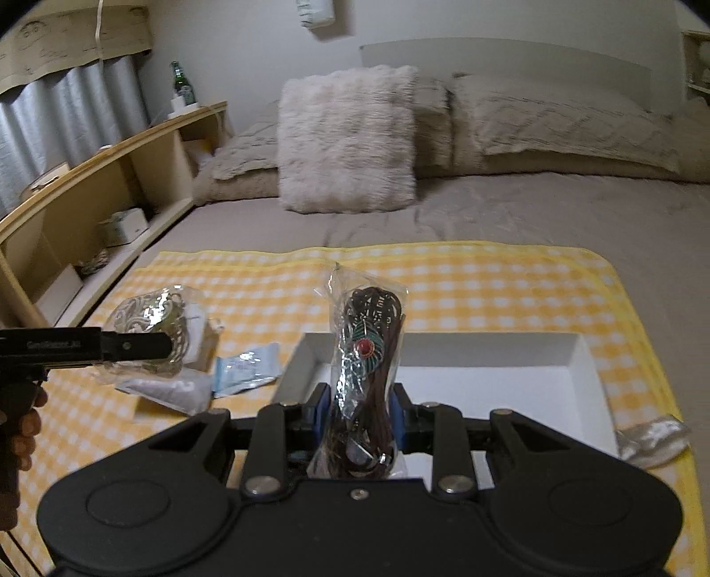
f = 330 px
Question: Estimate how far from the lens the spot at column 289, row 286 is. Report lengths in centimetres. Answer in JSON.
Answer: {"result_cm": 54.3}

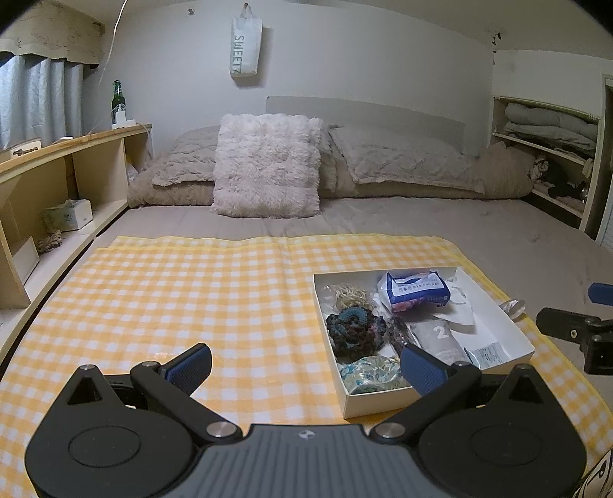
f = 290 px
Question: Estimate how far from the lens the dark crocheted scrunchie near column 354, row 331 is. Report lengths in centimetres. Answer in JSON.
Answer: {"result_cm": 37.6}

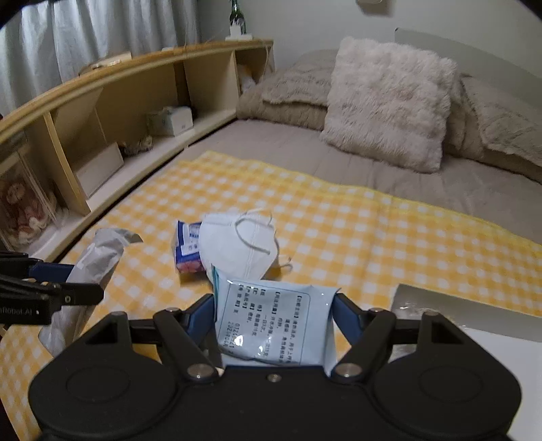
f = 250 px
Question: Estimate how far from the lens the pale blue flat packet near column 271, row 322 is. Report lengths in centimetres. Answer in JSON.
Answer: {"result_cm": 12.1}

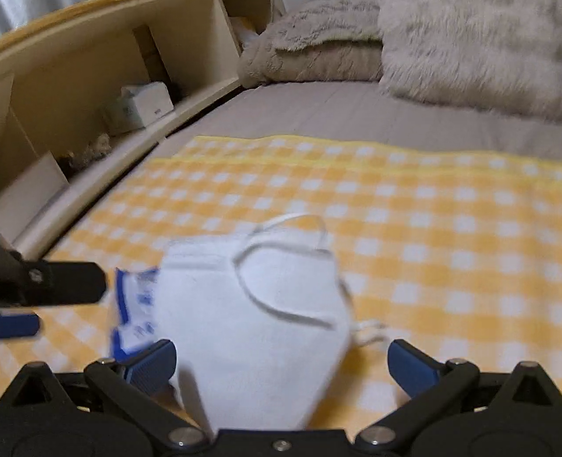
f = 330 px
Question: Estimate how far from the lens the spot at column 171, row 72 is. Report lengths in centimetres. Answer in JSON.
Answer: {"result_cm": 82.7}

